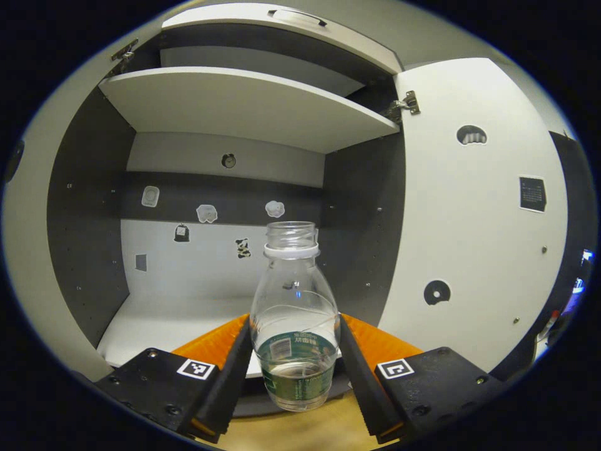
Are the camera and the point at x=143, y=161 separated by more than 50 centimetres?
nope
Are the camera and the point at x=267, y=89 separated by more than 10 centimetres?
yep
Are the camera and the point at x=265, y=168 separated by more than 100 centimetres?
nope
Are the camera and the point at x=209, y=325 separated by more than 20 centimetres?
yep
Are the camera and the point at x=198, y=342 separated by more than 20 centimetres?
nope
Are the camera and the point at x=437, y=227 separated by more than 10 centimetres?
yep
